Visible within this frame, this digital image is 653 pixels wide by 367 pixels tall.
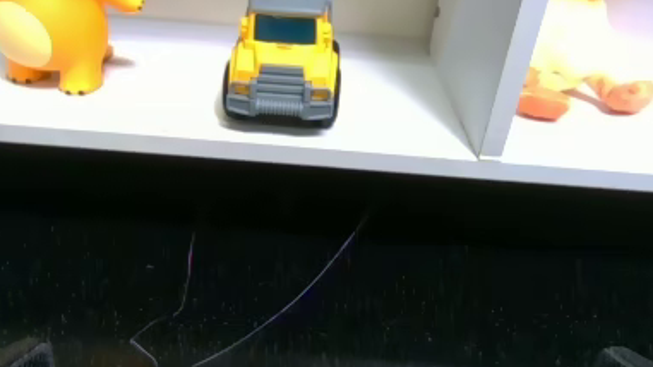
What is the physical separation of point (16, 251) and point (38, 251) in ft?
0.045

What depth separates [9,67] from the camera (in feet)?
1.070

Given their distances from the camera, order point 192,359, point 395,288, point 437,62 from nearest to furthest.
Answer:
point 192,359
point 395,288
point 437,62

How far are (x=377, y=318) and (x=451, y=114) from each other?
13.0 cm

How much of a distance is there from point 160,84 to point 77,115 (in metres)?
0.061

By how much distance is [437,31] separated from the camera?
1.365ft

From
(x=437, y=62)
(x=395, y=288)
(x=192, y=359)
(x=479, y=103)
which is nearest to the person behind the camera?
(x=192, y=359)

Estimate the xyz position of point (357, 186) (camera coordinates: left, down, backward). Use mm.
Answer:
(-23, 3, -438)

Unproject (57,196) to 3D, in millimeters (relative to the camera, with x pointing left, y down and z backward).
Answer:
(194, 9, -387)

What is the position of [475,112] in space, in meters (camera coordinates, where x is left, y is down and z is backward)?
(-0.081, -0.038, -0.312)

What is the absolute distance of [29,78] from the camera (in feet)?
1.080

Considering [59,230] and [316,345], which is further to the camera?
[59,230]

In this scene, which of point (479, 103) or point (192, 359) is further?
point (479, 103)

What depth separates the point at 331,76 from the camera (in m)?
0.285

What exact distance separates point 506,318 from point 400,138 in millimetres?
125

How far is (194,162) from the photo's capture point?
444 mm

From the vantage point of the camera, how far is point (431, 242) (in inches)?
15.23

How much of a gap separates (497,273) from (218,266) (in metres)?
0.181

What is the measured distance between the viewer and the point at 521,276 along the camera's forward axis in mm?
366

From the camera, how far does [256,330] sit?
0.303 metres

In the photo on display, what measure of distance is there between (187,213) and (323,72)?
0.533ft

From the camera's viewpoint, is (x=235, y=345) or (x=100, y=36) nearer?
(x=235, y=345)

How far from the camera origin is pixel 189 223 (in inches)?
14.87
